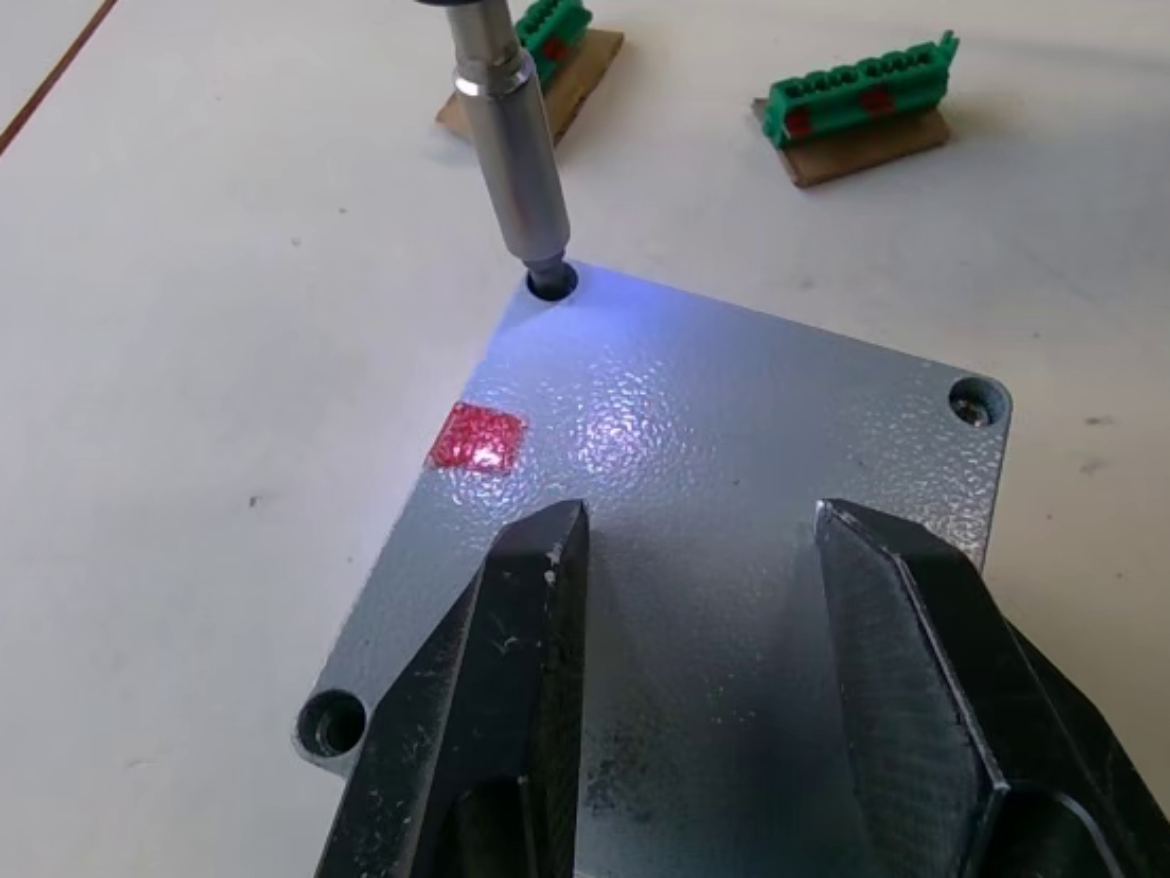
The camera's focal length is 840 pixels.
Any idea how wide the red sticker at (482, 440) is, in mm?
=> The red sticker at (482, 440): about 11 millimetres.
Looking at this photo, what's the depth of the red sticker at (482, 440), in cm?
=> It's roughly 11.1 centimetres from the lens.
